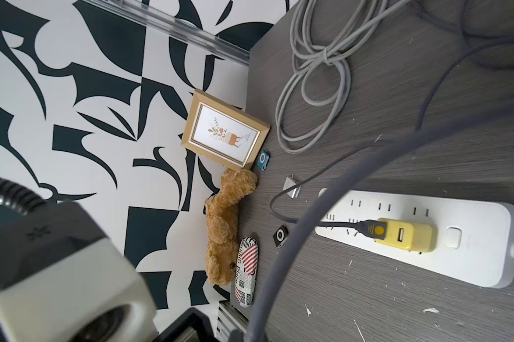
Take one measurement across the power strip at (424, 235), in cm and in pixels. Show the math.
Real size: about 7.3 cm
Opposite edges: (415, 266), (436, 197)
Apparent size = sqrt((436 - 415)^2 + (266 - 197)^2) = 72 px
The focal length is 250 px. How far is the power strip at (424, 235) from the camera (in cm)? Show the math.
Distance from the camera = focal length * real size / apparent size = 250 * 7.3 / 72 = 25.3 cm
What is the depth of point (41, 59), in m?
0.56
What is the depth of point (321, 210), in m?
0.08
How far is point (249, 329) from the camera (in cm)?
7.5
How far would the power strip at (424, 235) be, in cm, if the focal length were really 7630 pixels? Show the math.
Distance from the camera = focal length * real size / apparent size = 7630 * 7.3 / 72 = 773.6 cm
